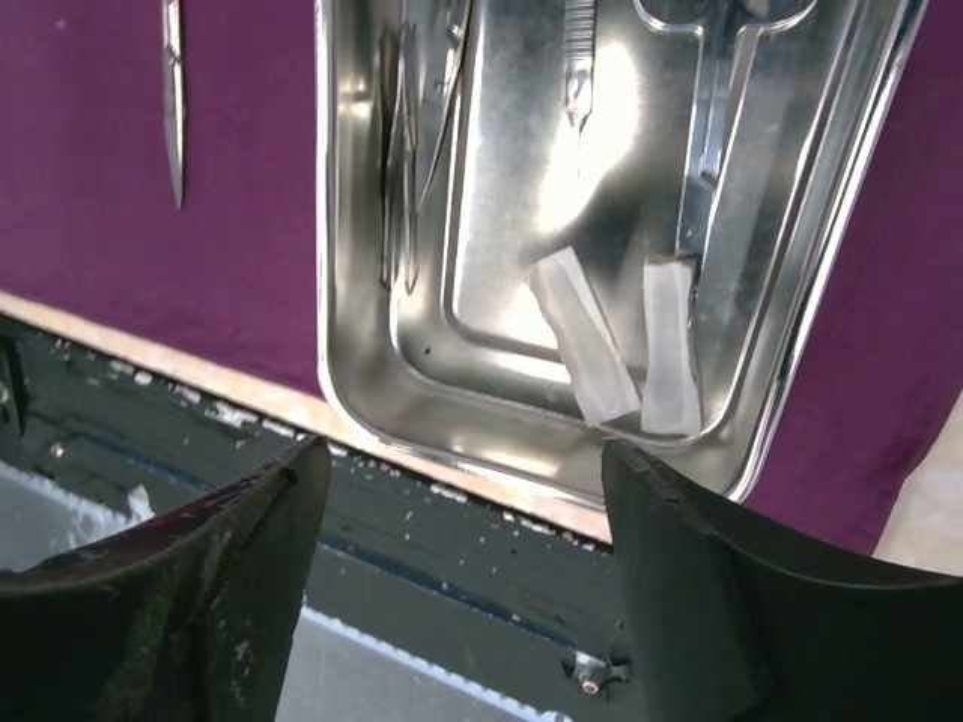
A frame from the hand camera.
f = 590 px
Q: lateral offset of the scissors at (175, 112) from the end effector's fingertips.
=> I need to move sideways to line up with the scissors at (175, 112), and the move is 13.1 cm left.
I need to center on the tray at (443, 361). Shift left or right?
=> To grasp the tray, the jaws have to slide left.
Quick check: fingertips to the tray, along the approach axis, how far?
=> The approach depth from the fingertips to the tray is about 8.6 cm.
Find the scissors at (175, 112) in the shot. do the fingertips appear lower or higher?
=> The fingertips are lower in the shot.
